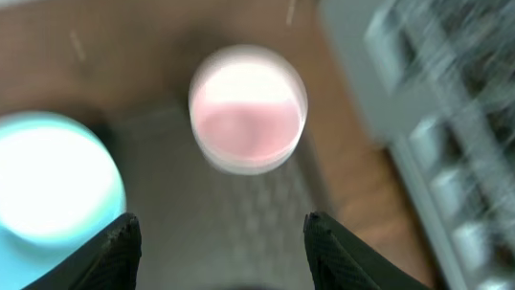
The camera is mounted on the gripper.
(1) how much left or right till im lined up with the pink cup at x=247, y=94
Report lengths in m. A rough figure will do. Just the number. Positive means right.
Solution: 0.02
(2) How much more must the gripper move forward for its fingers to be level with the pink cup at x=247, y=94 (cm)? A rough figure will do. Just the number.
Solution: 14
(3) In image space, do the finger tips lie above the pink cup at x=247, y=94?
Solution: no
